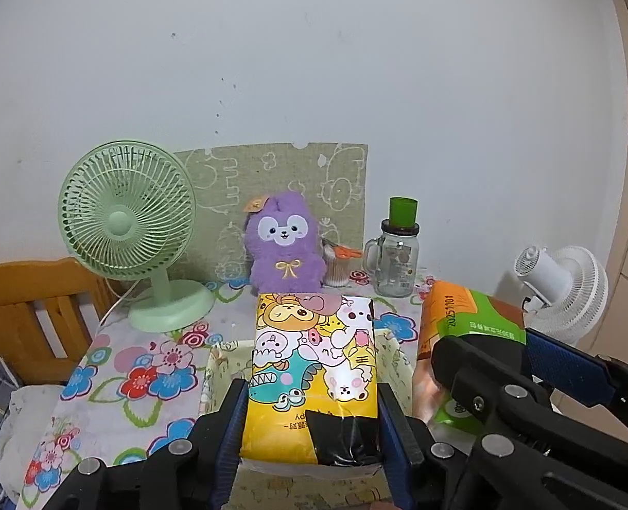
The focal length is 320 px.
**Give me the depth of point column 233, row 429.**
approximately 82 mm

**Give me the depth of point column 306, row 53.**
approximately 539 mm

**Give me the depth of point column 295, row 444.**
approximately 83 mm

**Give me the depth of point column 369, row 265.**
approximately 613 mm

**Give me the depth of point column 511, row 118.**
approximately 651 mm

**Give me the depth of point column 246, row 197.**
approximately 626 mm

